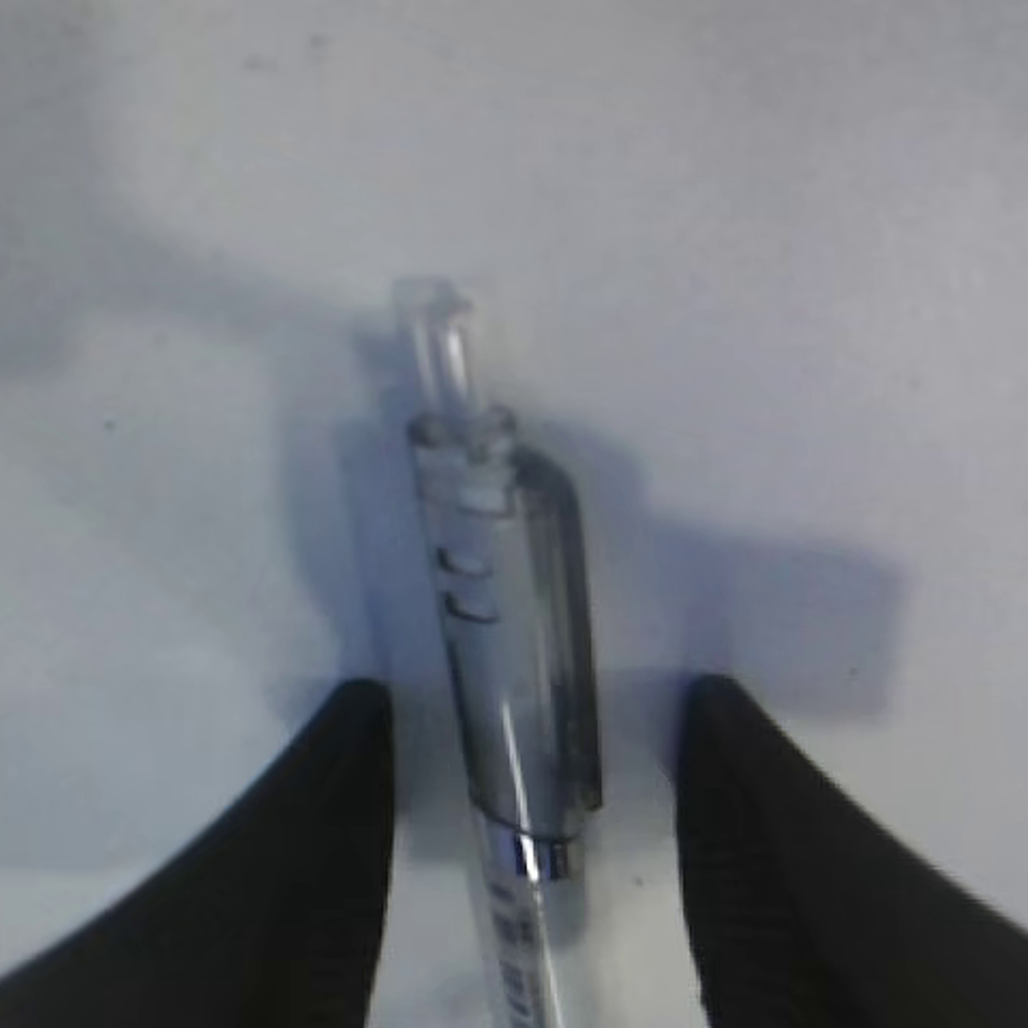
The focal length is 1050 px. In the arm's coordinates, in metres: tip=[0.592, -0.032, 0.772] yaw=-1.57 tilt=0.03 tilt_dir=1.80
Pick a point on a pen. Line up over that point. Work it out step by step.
Pen: pixel (500, 504)
Where the gripper would land: (537, 756)
Gap right in the image: about -0.004 m
Gap up in the image: about 0.035 m
Image right, in the arm's axes = (cos(yaw), sin(yaw)) = (cos(-1.57), sin(-1.57)) = (0.001, -1.000)
Image up, in the arm's axes = (-sin(yaw), cos(yaw)) = (1.000, 0.001)
Move = gap right * image right + gap up * image up = -0.004 * (0.001, -1.000) + 0.035 * (1.000, 0.001) = (0.035, 0.004) m
New position = tip + move = (0.592, -0.032) + (0.035, 0.004) = (0.627, -0.028) m
Length of the move = sqrt(0.035^2 + 0.004^2) = 0.035 m
Lined up to begin with (within 0.02 m)? 0.035 >= 0.02, so no
